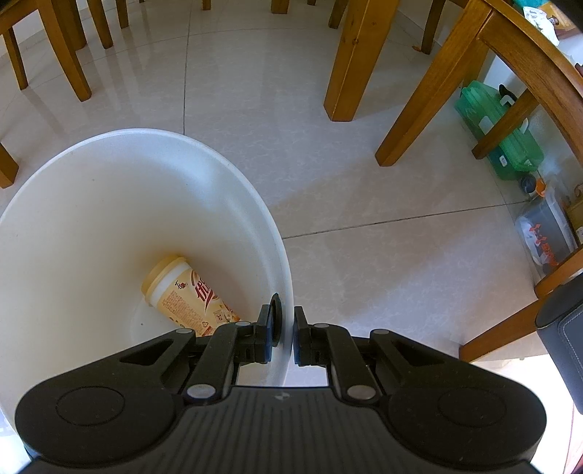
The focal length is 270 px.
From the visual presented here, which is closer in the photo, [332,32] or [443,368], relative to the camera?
[443,368]

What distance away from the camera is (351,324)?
41.0 cm

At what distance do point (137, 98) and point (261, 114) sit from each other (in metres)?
0.308

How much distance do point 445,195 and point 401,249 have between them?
228mm

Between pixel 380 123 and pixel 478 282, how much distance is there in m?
0.452

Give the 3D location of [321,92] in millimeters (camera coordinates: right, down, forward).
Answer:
(66, -414, 591)

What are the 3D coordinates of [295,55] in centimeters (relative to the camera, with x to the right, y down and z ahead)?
(0.0, -59.5, 64.2)

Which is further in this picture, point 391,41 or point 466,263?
point 391,41

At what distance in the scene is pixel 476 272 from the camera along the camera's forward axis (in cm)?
51.6

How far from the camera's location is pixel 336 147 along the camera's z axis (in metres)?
0.530

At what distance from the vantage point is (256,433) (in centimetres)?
4.5

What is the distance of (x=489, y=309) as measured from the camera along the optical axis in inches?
19.47

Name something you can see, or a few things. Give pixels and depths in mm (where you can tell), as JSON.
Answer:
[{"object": "cream milk-tea cup", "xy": [185, 294]}, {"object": "white plastic bin", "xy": [91, 218], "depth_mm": 161}]

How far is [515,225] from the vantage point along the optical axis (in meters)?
0.627

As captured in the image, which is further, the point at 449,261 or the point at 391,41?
the point at 391,41

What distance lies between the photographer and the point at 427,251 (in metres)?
0.496

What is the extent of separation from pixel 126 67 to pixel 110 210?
2.265ft

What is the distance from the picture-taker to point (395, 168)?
21.70 inches
